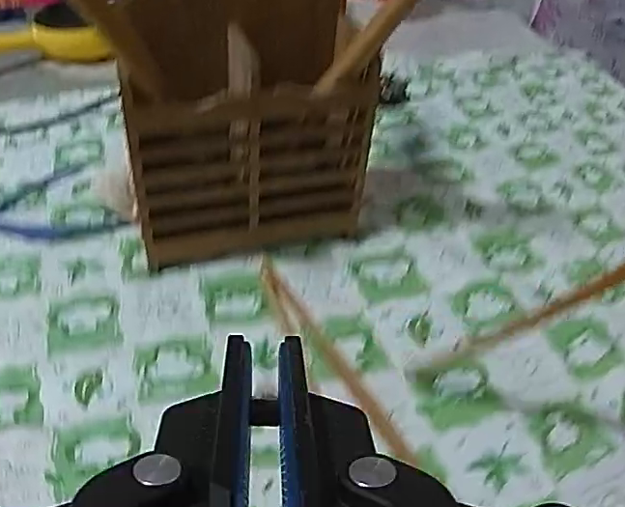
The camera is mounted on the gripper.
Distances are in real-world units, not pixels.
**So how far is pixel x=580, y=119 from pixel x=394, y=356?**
377 millimetres

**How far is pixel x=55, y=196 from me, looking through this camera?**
412 millimetres

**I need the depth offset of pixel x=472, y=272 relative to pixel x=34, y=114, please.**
-127 millimetres

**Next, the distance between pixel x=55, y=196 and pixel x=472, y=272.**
302 millimetres

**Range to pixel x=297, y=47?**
356 millimetres

